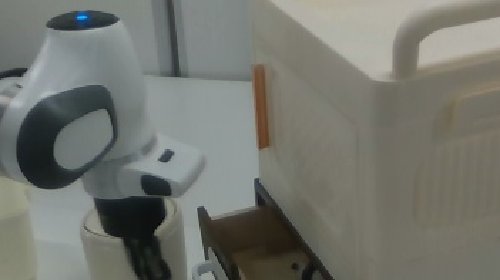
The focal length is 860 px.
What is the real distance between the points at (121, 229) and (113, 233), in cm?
1.4
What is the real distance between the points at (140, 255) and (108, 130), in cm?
17.1
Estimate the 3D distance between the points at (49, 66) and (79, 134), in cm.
6.7
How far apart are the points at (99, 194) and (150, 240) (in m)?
0.080
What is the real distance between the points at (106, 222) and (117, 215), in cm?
2.2
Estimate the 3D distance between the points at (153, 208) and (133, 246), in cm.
6.1
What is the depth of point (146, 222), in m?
0.902
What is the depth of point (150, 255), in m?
0.922
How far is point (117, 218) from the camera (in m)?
0.896
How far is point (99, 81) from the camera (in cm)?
78.9
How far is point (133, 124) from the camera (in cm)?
83.7
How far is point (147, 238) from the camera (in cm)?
91.2
